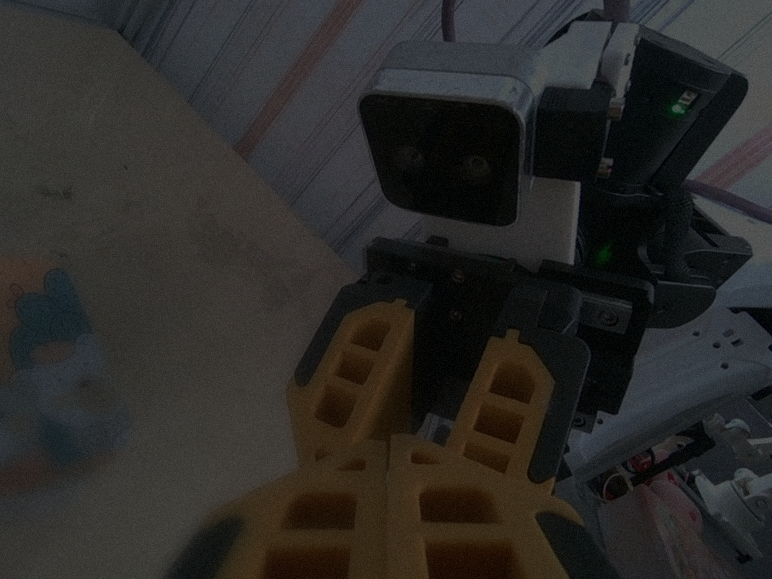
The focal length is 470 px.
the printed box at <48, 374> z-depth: 237 mm.
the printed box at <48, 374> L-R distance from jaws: Left 171 mm.
